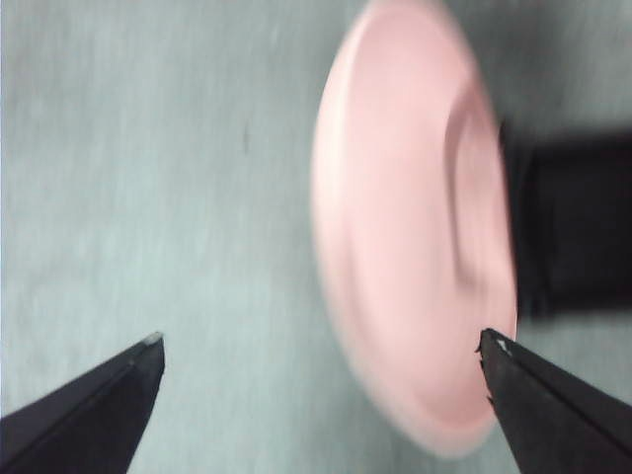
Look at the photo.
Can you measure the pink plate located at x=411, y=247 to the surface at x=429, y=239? ~2 cm.
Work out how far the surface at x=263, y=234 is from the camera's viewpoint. ~36 cm.
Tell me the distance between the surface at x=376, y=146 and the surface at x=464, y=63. ~10 cm.
